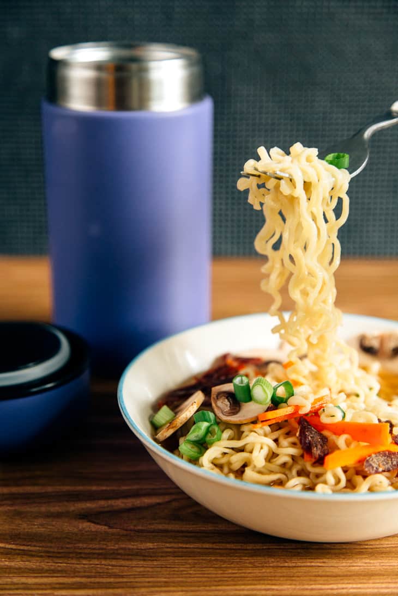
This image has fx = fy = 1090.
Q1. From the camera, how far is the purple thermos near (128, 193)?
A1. 58.0cm

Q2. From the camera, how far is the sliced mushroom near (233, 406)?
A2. 49.5cm

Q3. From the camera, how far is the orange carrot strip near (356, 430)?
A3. 46.6cm

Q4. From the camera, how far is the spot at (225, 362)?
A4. 55.9cm

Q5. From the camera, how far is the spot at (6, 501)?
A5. 49.3cm

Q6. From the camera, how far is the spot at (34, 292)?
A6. 72.7cm

